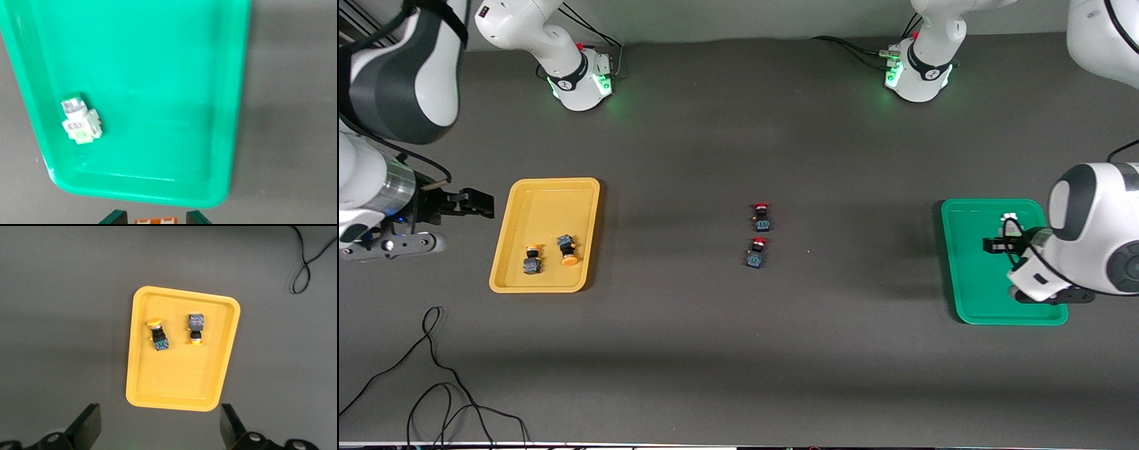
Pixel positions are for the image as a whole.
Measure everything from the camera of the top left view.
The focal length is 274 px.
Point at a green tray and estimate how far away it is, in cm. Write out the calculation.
Position in the image: (159, 63)
Edges: (18, 82), (241, 82)
Apparent size = 241 - 18 = 223 px
Real size ≈ 26.2 cm
Depth = focal length × real size / apparent size = 274 × 26.2 / 223 = 32.2 cm
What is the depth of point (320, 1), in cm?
26.2
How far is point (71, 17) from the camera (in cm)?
30.6
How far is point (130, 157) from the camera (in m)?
0.40
